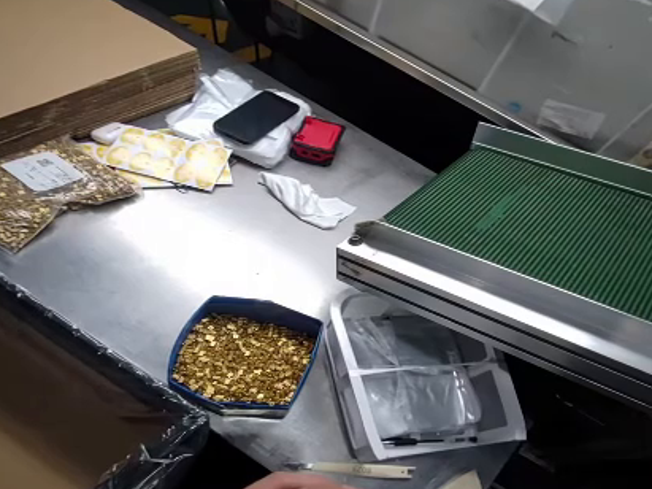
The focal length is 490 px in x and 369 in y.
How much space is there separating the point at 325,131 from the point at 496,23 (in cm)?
32.9

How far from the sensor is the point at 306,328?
627 millimetres

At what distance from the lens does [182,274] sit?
58.69 inches

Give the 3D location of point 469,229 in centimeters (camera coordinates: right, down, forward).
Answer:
(17.6, -2.2, 59.1)

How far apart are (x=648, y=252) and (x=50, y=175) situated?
2.616 feet

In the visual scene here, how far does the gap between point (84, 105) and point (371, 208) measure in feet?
1.581

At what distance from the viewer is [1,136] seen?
0.749 metres

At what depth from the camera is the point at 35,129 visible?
2.545 ft

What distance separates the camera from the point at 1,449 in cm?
58.6

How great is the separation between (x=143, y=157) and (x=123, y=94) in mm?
138

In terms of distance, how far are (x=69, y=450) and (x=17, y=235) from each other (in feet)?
1.227

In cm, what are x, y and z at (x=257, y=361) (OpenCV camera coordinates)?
(-8.2, 19.2, 59.3)

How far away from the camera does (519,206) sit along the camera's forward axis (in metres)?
0.631

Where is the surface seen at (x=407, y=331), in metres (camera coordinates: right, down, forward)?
(0.118, 0.165, 0.680)

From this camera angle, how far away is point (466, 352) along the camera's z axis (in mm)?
663

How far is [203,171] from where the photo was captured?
0.834 metres

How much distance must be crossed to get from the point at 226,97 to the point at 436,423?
776mm

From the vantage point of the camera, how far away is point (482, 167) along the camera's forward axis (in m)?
0.704
